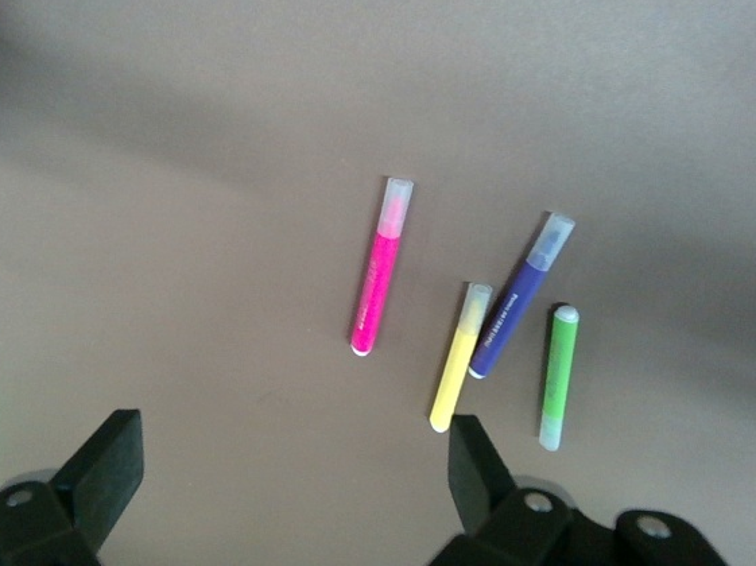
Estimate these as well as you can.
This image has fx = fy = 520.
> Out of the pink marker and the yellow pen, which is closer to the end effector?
pink marker
